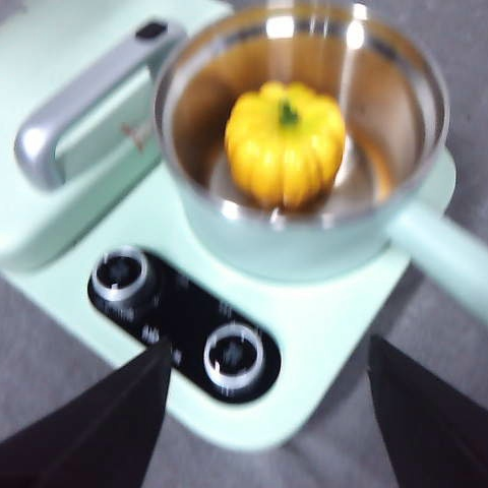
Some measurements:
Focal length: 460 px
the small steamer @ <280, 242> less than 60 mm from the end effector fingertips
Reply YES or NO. NO
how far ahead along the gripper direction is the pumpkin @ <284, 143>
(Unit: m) approximately 0.166 m
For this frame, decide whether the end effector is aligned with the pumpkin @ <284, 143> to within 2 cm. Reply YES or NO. NO
